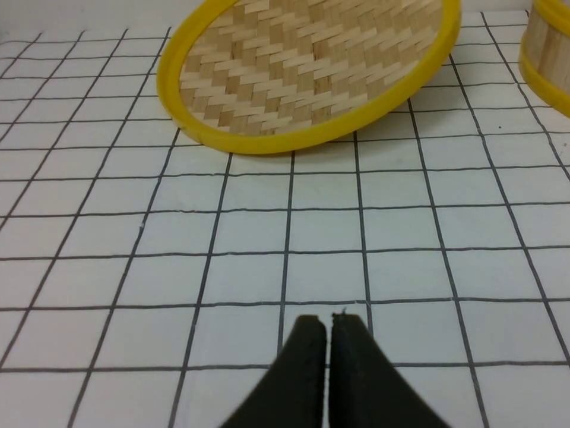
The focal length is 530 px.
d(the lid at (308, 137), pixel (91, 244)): 16 cm
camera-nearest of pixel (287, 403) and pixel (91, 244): pixel (287, 403)
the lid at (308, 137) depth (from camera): 37 cm
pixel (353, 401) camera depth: 8 cm
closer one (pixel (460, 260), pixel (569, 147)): pixel (460, 260)
